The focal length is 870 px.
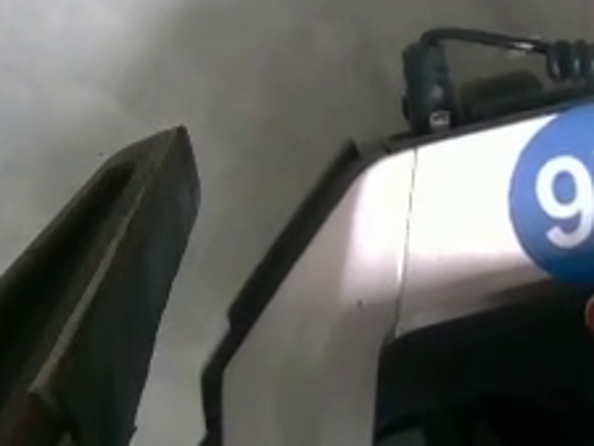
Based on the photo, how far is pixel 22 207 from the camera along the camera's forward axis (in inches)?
26.94

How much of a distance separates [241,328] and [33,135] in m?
0.28

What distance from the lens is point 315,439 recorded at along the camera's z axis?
46.7cm

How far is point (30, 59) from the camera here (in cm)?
65.3

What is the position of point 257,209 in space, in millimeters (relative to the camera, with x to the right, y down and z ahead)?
(-29, -11, 693)

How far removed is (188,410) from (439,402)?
0.31 m

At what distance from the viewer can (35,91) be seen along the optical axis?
0.66m

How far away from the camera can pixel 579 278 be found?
45.6 centimetres

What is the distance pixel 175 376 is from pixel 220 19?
28.3cm

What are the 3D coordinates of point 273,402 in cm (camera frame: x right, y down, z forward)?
(-1.1, 9.6, 47.3)

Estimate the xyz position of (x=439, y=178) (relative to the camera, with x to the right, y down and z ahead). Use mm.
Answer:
(74, -23, 442)

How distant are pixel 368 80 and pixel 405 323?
26.1cm

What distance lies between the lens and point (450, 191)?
1.456 ft

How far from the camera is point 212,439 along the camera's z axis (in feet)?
1.63

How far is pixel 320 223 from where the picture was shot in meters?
0.46

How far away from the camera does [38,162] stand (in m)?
0.68
